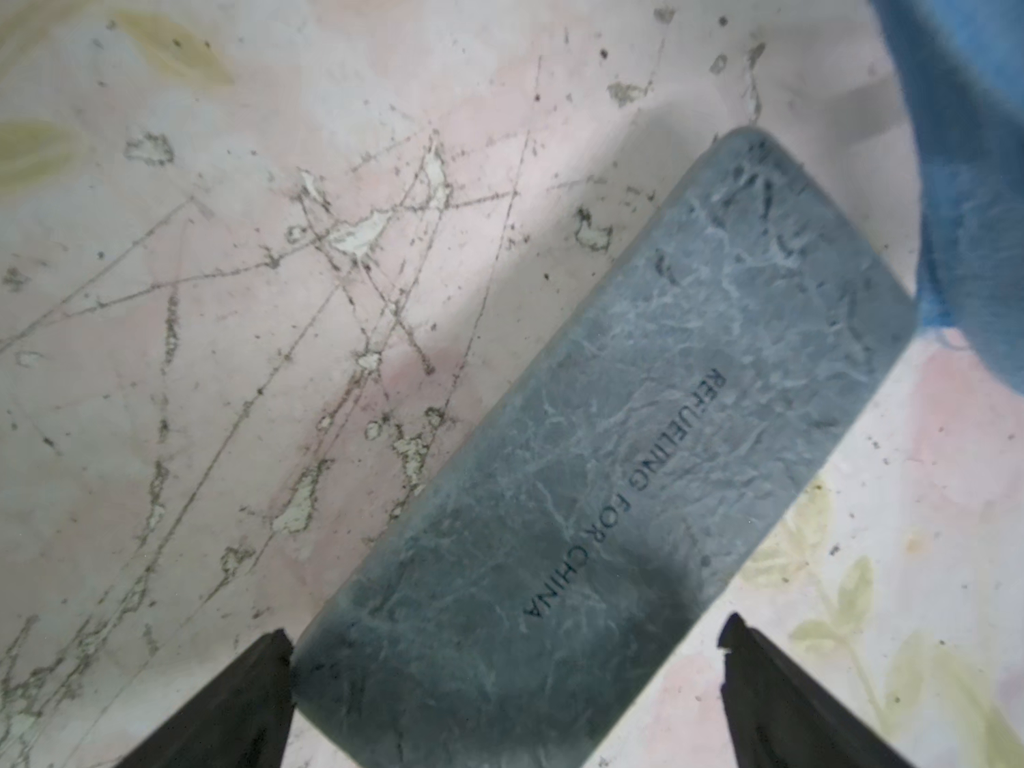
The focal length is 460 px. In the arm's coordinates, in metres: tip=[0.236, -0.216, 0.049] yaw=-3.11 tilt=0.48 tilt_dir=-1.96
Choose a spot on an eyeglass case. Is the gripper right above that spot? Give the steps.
Eyeglass case: at (608, 482)
Spot straight below the gripper: (507, 651)
Gap right in the picture ≈ 0.022 m
Gap up in the picture ≈ 0.033 m
Picture right, in the arm's axes = (cos(yaw), sin(yaw)) = (cos(-3.11), sin(-3.11)) = (-1.000, -0.032)
Picture up, in the arm's axes = (-sin(yaw), cos(yaw)) = (0.032, -1.000)
Move = gap right × picture right + gap up × picture up = 0.022 × (-1.000, -0.032) + 0.033 × (0.032, -1.000) = (-0.021, -0.034) m
Goal = tip + move = (0.236, -0.216) + (-0.021, -0.034) = (0.215, -0.250) m
Distance to move = √((-0.021)² + (-0.034)²) = 0.040 m
Lined up (within 0.02 m)? 0.040 ≥ 0.02, so no
